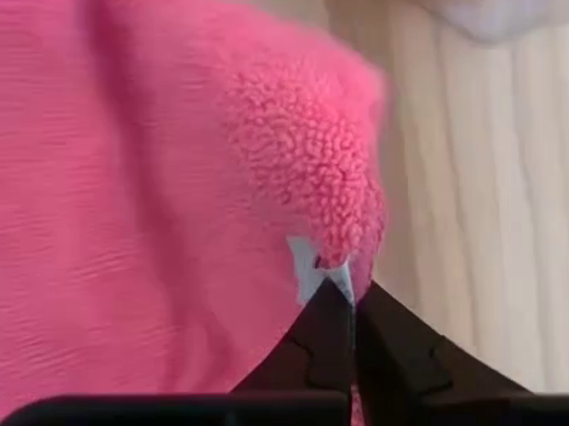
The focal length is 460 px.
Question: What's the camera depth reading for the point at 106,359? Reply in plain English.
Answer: From the look of it, the point at 106,359 is 16.3 cm from the camera.

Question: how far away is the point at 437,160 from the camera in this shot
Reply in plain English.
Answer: The depth of the point at 437,160 is 20.2 cm.

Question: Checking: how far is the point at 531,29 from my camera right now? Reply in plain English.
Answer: From the viewpoint of this photo, the point at 531,29 is 21.2 cm away.

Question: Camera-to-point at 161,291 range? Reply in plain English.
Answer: From where the picture was taken, the point at 161,291 is about 16.7 cm away.

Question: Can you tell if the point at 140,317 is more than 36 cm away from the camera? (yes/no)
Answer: no

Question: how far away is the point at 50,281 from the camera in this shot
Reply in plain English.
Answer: Relative to the camera, the point at 50,281 sits at a depth of 15.9 cm.

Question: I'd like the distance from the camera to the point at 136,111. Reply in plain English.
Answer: The point at 136,111 is at a depth of 16.0 cm.

